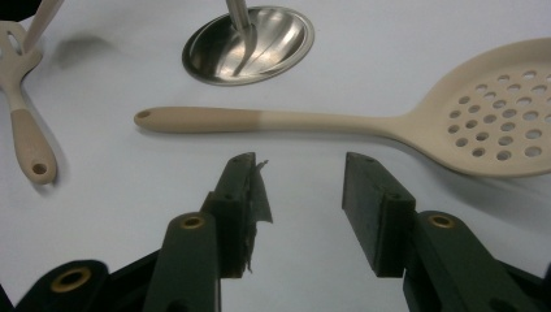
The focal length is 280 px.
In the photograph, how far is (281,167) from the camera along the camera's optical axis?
21.3cm

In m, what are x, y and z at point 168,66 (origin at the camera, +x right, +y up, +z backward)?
(-0.118, 0.100, -0.311)

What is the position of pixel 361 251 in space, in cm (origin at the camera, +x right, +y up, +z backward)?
(5.2, -5.6, -16.8)

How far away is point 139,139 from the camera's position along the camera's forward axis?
252 millimetres

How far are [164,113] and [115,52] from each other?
173 mm

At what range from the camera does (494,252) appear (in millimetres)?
155

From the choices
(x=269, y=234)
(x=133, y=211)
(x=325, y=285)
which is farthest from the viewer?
(x=133, y=211)

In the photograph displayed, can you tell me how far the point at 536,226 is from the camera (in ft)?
0.522

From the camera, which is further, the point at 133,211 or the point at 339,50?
the point at 339,50

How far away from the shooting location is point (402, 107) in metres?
0.226

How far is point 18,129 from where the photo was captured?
0.264 m

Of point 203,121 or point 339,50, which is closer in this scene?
point 203,121

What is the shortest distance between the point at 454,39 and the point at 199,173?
0.865 ft

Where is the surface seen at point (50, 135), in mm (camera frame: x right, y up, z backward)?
(-220, 21, -274)

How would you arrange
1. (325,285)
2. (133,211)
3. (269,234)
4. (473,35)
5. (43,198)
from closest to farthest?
1. (325,285)
2. (269,234)
3. (133,211)
4. (43,198)
5. (473,35)

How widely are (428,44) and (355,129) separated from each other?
0.134 meters

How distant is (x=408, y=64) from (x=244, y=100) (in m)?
0.153

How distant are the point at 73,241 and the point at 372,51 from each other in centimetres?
30.0

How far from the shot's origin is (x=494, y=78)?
0.191m

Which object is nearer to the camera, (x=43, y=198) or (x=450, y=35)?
(x=43, y=198)

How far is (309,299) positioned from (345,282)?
0.072 ft

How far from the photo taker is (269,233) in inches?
7.24

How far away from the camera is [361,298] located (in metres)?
0.154
